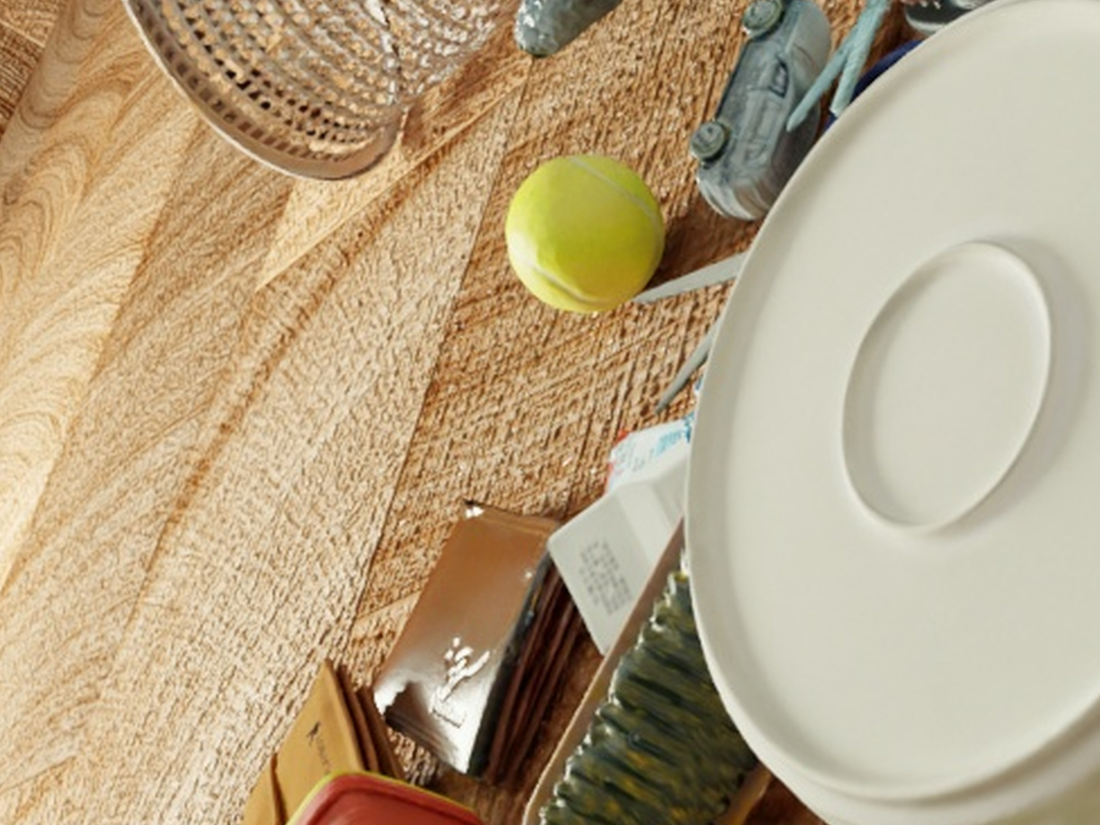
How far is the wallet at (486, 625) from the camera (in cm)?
80.0
